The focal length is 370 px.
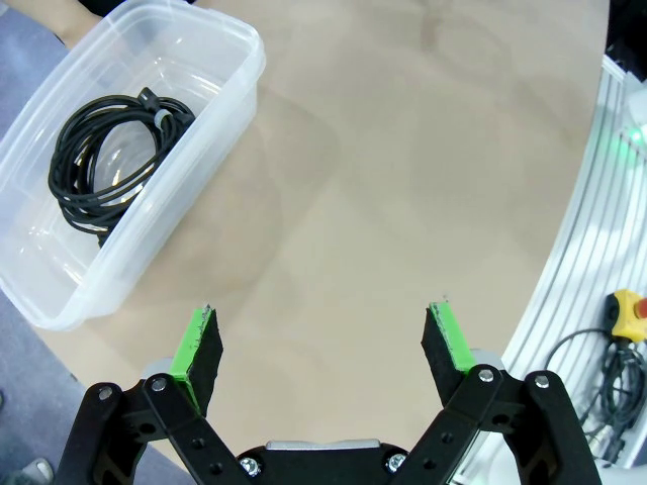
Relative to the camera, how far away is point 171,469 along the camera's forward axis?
1.065 meters

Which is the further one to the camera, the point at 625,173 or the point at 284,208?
the point at 625,173

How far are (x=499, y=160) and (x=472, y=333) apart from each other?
0.687 feet

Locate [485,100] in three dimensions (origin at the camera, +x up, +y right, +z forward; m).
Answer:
(0.192, 0.212, 0.416)

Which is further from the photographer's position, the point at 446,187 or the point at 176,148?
the point at 446,187

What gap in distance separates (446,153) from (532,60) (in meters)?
0.248

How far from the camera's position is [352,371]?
350mm

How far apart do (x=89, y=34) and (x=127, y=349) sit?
0.352m

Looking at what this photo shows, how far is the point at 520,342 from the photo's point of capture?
0.504m

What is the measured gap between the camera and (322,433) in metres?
0.337

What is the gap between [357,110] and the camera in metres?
0.406

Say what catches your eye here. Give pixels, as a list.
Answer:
- clear tub [217,141]

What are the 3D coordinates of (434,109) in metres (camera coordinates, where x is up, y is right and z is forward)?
(0.169, 0.136, 0.410)

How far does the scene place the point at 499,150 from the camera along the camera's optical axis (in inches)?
15.85

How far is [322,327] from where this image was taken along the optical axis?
1.175ft

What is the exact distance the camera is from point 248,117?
0.381 metres

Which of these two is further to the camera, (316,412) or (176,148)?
(316,412)

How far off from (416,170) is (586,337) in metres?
0.443
